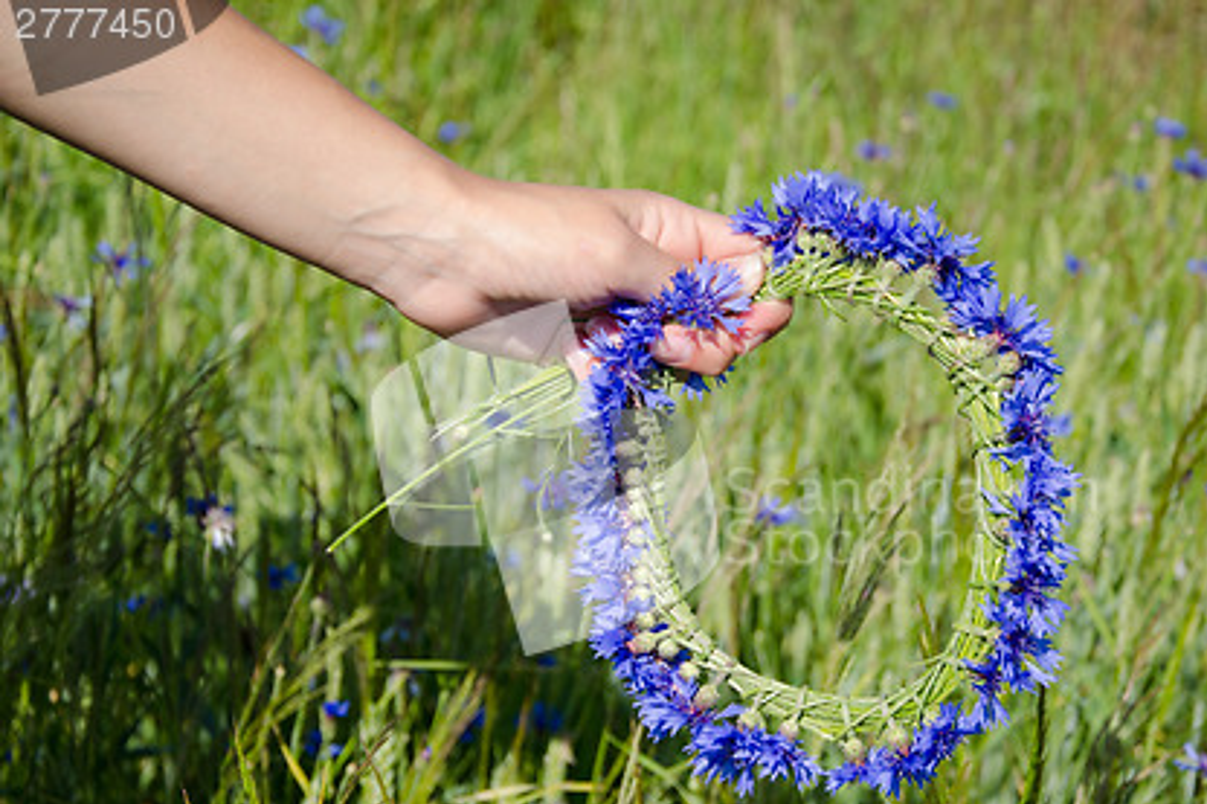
At what distance from the camera does the flower wreath appear?
[A] 19 inches
[B] 35 inches
Answer:
[B]
Is the flower wreath's width under 20 inches?
[A] Yes
[B] No
Answer:
[A]
